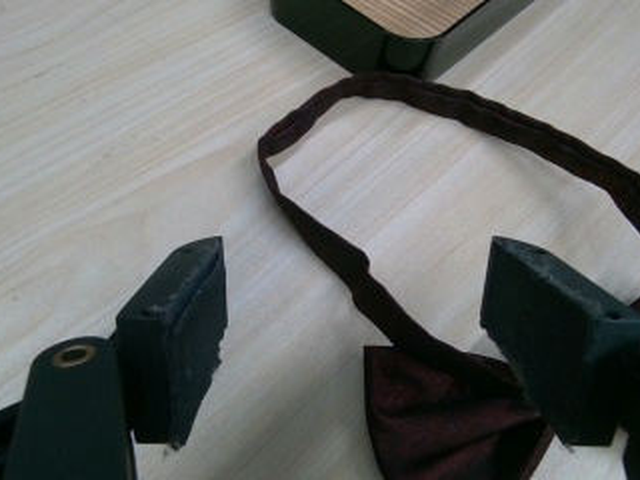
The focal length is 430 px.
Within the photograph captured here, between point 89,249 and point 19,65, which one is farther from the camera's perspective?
point 19,65

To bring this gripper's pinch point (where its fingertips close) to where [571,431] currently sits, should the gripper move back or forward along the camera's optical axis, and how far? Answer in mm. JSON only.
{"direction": "back", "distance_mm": 40}

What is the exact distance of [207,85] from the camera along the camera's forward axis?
0.19 metres

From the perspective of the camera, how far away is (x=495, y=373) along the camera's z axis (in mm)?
130

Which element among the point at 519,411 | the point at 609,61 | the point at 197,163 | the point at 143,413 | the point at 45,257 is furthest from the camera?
the point at 609,61

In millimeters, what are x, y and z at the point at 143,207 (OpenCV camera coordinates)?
(-67, -12, 162)

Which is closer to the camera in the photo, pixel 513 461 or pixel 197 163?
pixel 513 461

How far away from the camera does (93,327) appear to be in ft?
0.46

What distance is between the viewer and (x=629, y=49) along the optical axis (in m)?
0.23

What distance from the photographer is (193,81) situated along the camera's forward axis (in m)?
0.19

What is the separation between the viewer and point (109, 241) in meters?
0.15

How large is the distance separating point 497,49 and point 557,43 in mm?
36

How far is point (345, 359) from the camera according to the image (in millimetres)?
142

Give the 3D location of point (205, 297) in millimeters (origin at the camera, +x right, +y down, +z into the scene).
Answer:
(-22, 11, 84)

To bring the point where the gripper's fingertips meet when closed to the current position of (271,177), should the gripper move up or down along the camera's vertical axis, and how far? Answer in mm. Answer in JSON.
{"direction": "up", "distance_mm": 30}

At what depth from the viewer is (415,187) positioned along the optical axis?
0.18 meters

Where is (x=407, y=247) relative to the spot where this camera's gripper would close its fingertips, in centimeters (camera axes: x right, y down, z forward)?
(2.3, -0.4, 5.1)

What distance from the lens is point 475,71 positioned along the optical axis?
0.21m

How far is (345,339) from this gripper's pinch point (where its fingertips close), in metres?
0.04

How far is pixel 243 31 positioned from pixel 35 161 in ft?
0.37

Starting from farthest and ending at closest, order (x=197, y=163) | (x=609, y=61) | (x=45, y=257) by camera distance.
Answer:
(x=609, y=61) > (x=197, y=163) > (x=45, y=257)

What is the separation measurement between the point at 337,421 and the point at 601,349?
0.09 metres

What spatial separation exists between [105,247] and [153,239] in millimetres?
17

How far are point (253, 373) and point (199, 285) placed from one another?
0.07 metres

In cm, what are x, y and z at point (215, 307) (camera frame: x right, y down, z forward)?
(-2.2, 1.4, 9.0)

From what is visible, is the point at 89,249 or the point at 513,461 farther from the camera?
the point at 89,249
